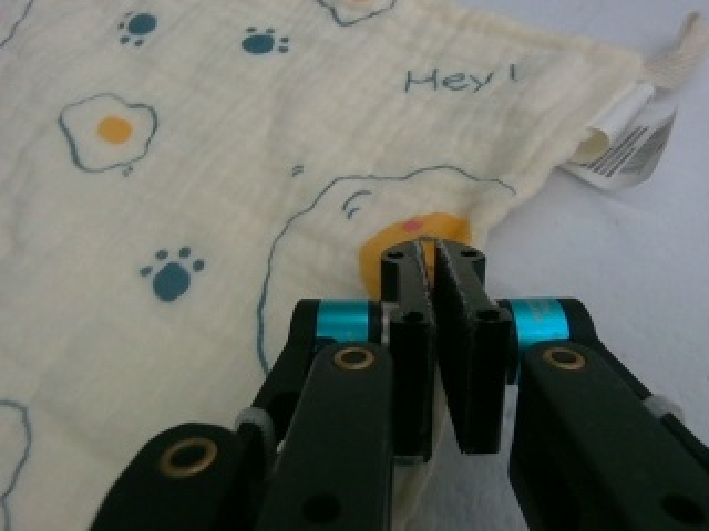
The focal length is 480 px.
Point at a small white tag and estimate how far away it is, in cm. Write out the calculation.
Pixel: (614, 171)
Opposite edges: (619, 138), (647, 177)
Size in pixels = √((647 − 619)² + (177 − 138)²) = 48 px
Actual size ≈ 1.3 cm
Depth = focal length × actual size / size in pixels = 480 × 1.3 / 48 = 13.0 cm
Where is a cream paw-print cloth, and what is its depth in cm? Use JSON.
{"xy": [180, 155], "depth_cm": 14.2}
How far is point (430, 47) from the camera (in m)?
0.156
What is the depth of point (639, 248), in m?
0.119
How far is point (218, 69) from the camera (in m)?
0.158
